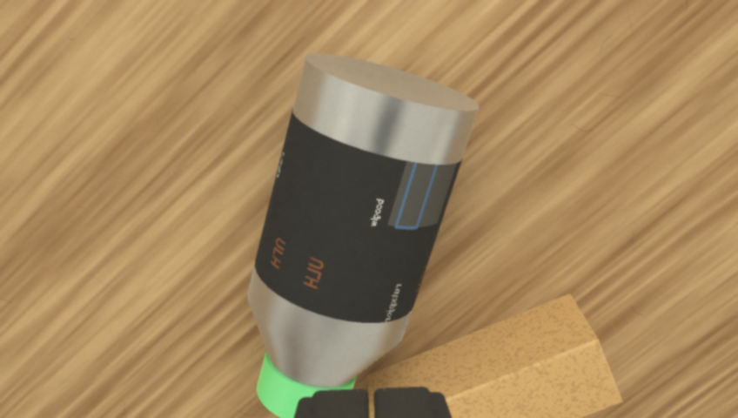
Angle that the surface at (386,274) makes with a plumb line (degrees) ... 65
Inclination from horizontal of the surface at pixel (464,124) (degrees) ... 54
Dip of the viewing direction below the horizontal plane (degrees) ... 70
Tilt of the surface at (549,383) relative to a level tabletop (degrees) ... 0
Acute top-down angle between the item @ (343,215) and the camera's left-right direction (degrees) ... 74
